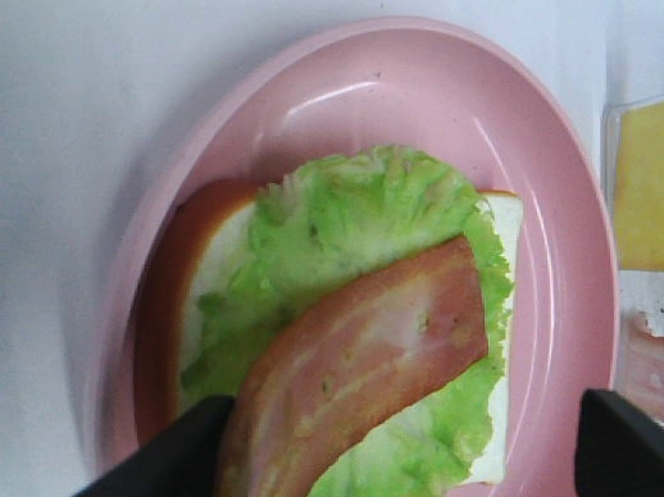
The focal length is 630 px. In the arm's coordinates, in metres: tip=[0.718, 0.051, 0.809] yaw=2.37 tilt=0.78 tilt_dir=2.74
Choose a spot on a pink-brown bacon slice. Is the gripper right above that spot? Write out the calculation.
Pink-brown bacon slice: pixel (364, 341)
Going straight down, the gripper lands at: (338, 410)
Offset right in the image: about 0.010 m
Offset up in the image: about 0.014 m
Image right, in the arm's axes = (cos(yaw), sin(yaw)) = (cos(2.37), sin(2.37)) = (-0.717, 0.697)
Image up, in the arm's axes = (-sin(yaw), cos(yaw)) = (-0.697, -0.717)
Move = offset right * image right + offset up * image up = 0.010 * (-0.717, 0.697) + 0.014 * (-0.697, -0.717) = (-0.017, -0.003) m
Goal = tip + move = (0.718, 0.051) + (-0.017, -0.003) = (0.701, 0.048) m
Distance to move = sqrt((-0.017)^2 + (-0.003)^2) = 0.017 m
Lined up (within 0.02 m)? 0.017 < 0.02, so yes
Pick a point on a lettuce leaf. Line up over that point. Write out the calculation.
Lettuce leaf: pixel (341, 217)
Going straight down, the gripper lands at: (338, 410)
Offset right in the image: about 0.022 m
Offset up in the image: about 0.041 m
Image right, in the arm's axes = (cos(yaw), sin(yaw)) = (cos(2.37), sin(2.37)) = (-0.717, 0.697)
Image up, in the arm's axes = (-sin(yaw), cos(yaw)) = (-0.697, -0.717)
Move = offset right * image right + offset up * image up = 0.022 * (-0.717, 0.697) + 0.041 * (-0.697, -0.717) = (-0.044, -0.014) m
Goal = tip + move = (0.718, 0.051) + (-0.044, -0.014) = (0.674, 0.037) m
Distance to move = sqrt((-0.044)^2 + (-0.014)^2) = 0.046 m
Already lined up (within 0.02 m)? 0.046 >= 0.02, so no
